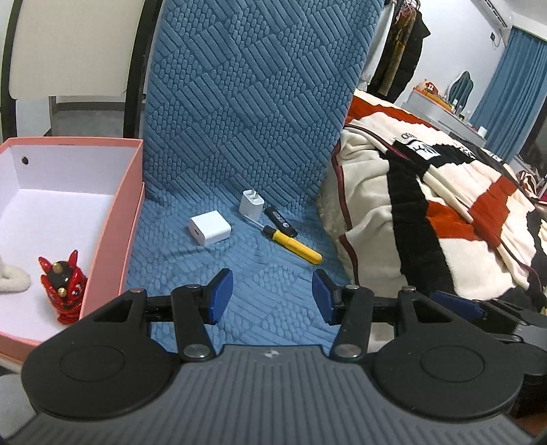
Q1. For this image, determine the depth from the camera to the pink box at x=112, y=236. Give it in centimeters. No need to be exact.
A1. 24 cm

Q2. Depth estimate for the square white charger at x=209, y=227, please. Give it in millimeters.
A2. 402 mm

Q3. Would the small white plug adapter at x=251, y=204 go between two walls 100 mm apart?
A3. yes

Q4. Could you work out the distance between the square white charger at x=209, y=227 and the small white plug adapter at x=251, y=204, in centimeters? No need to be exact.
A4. 10 cm

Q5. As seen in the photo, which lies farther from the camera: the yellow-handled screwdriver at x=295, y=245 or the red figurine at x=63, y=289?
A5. the yellow-handled screwdriver

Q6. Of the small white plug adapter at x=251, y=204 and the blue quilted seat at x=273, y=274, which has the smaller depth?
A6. the blue quilted seat

